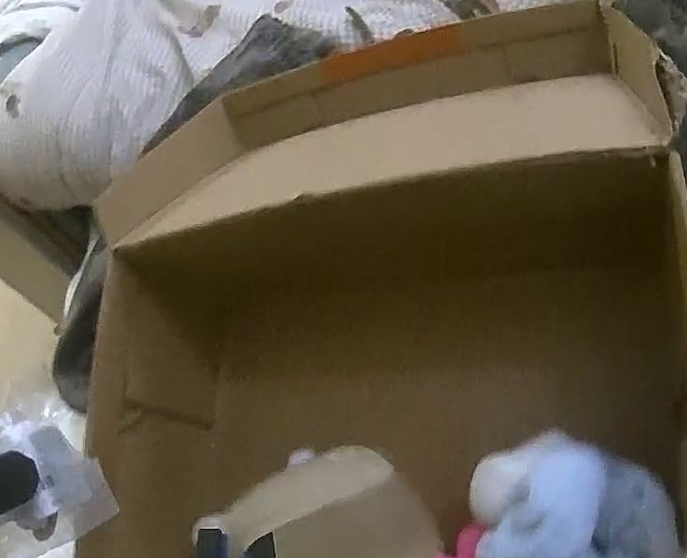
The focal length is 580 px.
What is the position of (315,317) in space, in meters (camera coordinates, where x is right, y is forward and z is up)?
(-0.018, 0.359, -0.024)

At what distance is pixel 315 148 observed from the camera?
0.354m

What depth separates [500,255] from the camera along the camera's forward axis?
297 millimetres

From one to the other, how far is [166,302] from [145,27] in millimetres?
439

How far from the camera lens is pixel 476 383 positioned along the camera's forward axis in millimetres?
299

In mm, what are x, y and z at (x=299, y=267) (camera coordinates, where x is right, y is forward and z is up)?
(-24, 323, 7)

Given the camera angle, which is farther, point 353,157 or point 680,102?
point 353,157

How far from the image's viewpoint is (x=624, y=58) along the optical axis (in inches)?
11.43

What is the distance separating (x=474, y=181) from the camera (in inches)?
9.22

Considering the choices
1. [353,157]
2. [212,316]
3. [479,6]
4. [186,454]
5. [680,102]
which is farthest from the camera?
[479,6]

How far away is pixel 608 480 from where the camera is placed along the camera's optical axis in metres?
0.218

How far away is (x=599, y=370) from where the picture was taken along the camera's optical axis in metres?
0.274

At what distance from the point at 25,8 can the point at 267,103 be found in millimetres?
590

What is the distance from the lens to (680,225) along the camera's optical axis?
19.2 centimetres

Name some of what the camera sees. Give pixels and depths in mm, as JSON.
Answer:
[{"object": "light blue plush toy", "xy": [581, 531], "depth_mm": 190}, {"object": "open cardboard box", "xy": [391, 200], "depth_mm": 252}]

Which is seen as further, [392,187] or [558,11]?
[558,11]

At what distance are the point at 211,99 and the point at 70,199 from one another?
0.220 m

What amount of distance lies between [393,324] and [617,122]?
0.171 metres
